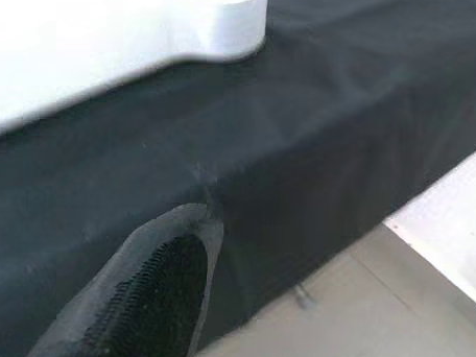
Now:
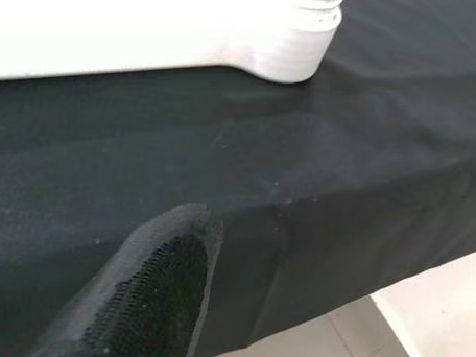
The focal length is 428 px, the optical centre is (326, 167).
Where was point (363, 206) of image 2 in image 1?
[301, 161]
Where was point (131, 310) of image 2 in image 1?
on the gripper
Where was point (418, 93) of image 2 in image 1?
[342, 32]
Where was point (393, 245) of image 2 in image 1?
[354, 189]
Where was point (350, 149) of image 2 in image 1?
[272, 111]
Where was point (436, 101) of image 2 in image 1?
[364, 35]
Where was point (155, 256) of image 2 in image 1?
on the gripper
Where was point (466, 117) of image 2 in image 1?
[397, 41]
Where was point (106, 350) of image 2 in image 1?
on the gripper
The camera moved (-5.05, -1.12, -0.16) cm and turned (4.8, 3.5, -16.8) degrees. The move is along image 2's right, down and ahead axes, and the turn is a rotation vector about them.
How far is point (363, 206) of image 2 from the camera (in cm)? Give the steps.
Same point in image 1: (301, 161)
Lens distortion: small
Without the rotation = (301, 161) rotated by (-4.8, -3.5, 16.8) degrees = (273, 186)
Parallax in x = 273 − 363 = -90 px
Pixels from centre = 273 − 326 = -53 px
Depth = (focal length × move right − pixels from centre × move ahead) ÷ parallax = (428 × (-5.05) − (-53) × (-0.16)) ÷ (-90) = (-2161.4 − 8.48) ÷ (-90) = -2169.88 ÷ (-90) = 24.1 cm
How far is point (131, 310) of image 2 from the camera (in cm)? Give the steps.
Same point in image 1: it moves with the camera, so can't triangulate
Estimated depth ≈ 6.3 cm
